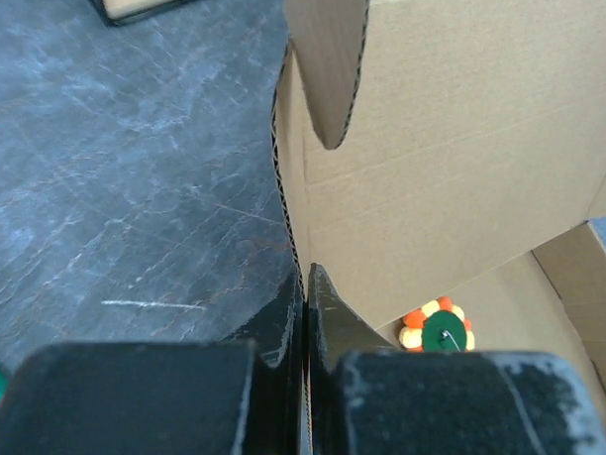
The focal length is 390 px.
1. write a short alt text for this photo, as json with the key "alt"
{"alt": "a gripper's dark fingers at the edge of an open cardboard box on a scuffed dark surface"}
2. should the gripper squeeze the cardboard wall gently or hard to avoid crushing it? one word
gently
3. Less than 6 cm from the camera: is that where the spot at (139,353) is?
Yep
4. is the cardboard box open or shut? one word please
open
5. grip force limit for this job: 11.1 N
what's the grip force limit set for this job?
11.1 N
